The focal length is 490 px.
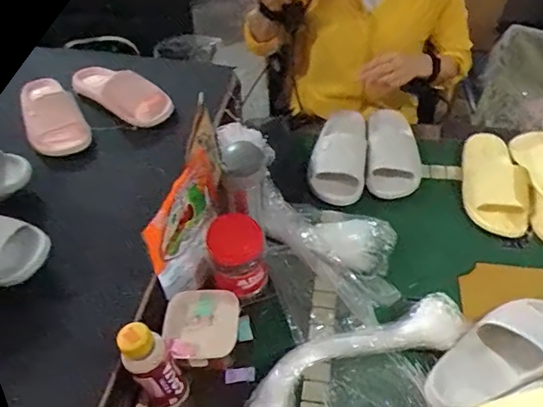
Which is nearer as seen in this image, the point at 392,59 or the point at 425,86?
the point at 392,59

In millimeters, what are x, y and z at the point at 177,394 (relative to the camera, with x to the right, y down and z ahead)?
(-132, 268, 681)

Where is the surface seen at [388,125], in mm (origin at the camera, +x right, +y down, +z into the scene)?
(250, -166, 1036)

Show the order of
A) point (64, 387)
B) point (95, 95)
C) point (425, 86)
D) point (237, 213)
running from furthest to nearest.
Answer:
point (425, 86), point (95, 95), point (237, 213), point (64, 387)

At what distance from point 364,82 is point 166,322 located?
0.64 metres

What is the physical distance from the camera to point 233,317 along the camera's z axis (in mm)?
726

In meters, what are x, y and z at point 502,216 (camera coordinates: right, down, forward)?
(0.420, 0.023, 0.883)

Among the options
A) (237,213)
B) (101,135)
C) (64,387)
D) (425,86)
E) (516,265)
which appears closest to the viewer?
(64,387)

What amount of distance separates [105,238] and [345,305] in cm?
40.7

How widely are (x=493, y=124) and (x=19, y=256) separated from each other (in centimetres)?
111.3

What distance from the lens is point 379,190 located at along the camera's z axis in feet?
3.17

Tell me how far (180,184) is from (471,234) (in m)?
0.54

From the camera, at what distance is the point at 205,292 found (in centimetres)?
75.4

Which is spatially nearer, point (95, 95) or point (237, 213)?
point (237, 213)

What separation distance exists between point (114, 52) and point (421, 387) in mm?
1023

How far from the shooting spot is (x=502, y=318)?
72.4 centimetres

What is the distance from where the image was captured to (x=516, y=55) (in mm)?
1325

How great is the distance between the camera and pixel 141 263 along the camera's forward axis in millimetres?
768

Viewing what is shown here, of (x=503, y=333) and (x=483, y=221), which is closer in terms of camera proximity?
(x=503, y=333)

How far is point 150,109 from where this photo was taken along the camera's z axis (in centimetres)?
99.8

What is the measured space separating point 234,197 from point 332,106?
0.57 metres

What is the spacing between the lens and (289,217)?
0.90 meters

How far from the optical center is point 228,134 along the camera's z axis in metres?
0.95
